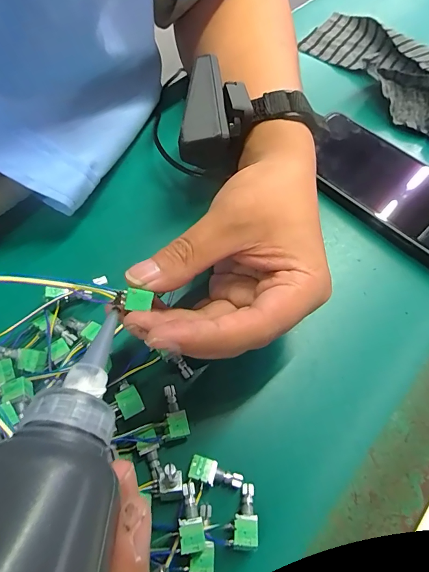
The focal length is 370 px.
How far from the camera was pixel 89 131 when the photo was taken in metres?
0.257

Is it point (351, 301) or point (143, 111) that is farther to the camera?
point (143, 111)

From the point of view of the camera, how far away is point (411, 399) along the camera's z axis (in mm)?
226

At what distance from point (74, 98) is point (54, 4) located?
0.059 meters

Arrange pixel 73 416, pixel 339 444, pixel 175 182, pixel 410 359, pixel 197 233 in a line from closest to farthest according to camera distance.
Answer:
pixel 73 416, pixel 197 233, pixel 339 444, pixel 410 359, pixel 175 182

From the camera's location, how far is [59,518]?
9.8 centimetres

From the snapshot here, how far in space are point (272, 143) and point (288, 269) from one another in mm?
94

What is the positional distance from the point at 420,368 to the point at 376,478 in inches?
2.94

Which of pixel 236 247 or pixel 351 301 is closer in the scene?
pixel 236 247

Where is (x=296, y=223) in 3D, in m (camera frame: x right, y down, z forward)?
(0.043, -0.033, 0.193)

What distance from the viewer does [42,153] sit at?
0.746 ft

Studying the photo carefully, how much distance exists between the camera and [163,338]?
0.147 metres

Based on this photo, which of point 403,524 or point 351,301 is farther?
point 351,301

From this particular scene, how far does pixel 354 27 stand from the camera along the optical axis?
1.335 feet

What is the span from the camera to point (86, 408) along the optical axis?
0.121 meters

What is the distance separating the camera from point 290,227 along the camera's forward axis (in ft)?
0.624

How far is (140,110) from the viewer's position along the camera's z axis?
295mm

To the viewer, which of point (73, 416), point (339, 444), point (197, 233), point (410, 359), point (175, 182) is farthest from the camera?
point (175, 182)

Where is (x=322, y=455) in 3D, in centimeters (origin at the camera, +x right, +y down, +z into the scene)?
(6.2, 9.7, 21.0)

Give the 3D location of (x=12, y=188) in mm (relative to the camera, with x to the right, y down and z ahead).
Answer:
(-133, -64, 241)

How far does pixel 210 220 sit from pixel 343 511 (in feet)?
0.559

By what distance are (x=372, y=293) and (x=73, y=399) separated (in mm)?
210

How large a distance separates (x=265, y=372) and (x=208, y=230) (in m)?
0.101
